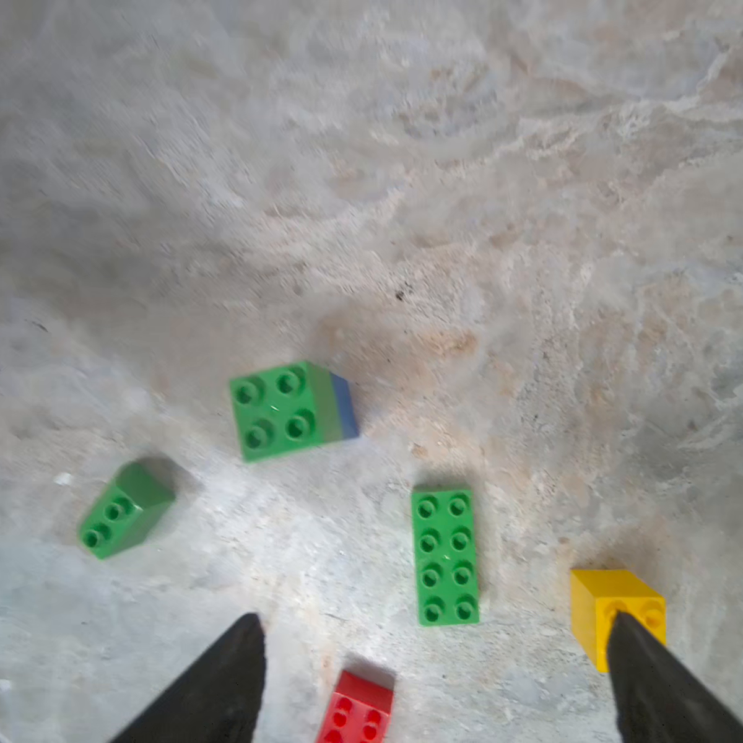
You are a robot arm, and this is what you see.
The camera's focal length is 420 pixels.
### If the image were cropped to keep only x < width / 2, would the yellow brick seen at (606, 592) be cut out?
yes

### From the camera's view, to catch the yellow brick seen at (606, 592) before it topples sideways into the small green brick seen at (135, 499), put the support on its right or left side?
left

